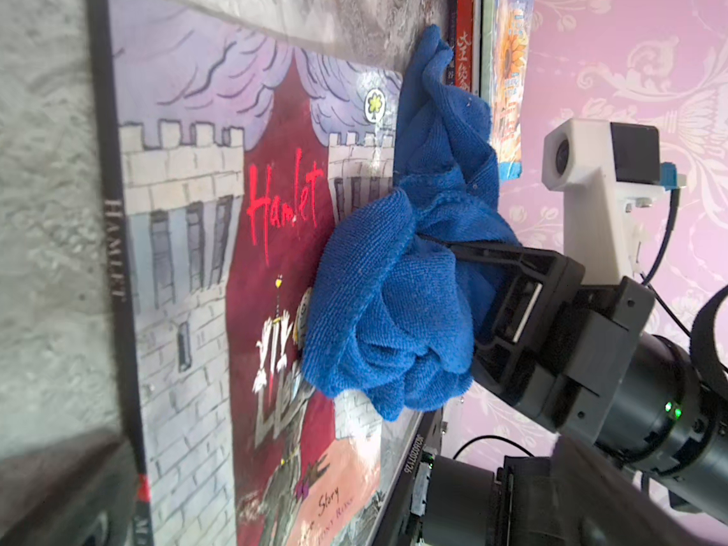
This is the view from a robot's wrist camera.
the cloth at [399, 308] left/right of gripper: right
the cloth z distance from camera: 16.8 cm
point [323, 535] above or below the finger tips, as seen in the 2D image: below
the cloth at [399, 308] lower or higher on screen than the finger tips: higher
